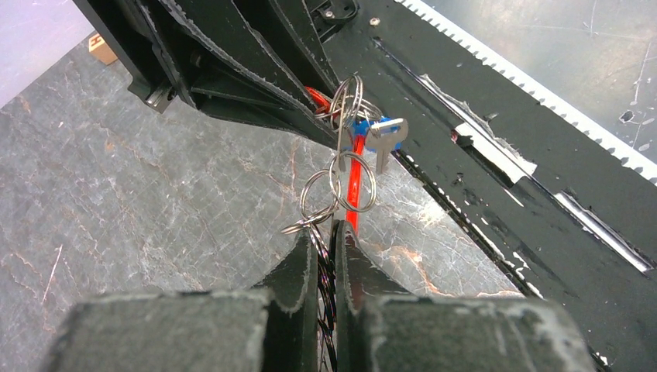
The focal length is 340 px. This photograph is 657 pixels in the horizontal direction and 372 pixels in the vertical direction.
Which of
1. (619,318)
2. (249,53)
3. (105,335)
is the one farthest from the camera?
(619,318)

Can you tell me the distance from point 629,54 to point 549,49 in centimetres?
5.7

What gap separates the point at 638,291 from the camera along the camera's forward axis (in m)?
0.22

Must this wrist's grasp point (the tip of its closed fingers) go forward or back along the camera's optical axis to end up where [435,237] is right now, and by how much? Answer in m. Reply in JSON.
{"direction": "forward", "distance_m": 0.124}

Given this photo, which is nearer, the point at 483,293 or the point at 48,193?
the point at 483,293

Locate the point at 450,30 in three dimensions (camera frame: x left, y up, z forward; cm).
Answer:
(-11.7, 15.7, 33.5)

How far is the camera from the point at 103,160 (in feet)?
1.43

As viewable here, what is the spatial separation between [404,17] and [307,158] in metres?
0.18

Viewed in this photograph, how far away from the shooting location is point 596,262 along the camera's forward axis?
0.23 m

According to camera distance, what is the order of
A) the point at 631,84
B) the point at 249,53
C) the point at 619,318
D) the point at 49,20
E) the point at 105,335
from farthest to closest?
the point at 49,20 > the point at 631,84 > the point at 619,318 > the point at 249,53 > the point at 105,335

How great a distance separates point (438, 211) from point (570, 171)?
4.05 inches

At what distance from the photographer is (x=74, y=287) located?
1.228ft

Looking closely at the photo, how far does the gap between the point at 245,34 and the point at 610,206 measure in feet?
0.88

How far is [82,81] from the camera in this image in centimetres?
51.5

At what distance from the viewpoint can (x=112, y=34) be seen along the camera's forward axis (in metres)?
0.13

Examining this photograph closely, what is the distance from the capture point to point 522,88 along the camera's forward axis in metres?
0.29

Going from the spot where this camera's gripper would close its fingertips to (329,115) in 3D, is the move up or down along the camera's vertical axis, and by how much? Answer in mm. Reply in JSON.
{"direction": "up", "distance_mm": 53}

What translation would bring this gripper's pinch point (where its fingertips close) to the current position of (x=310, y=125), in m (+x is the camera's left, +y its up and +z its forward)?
(0.010, 0.049, 0.015)

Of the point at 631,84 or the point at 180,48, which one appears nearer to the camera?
the point at 180,48

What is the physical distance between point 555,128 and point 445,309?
0.974 ft

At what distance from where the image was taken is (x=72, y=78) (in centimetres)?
52.7

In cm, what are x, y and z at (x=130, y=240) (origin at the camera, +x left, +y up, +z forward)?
(22.8, -6.0, 37.3)

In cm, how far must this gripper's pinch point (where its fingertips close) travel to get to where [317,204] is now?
16.7

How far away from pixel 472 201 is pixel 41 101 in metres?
0.65

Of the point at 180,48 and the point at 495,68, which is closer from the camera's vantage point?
the point at 180,48

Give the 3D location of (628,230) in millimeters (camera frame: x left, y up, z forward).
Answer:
(-206, -30, 231)

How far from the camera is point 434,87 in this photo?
0.32 m
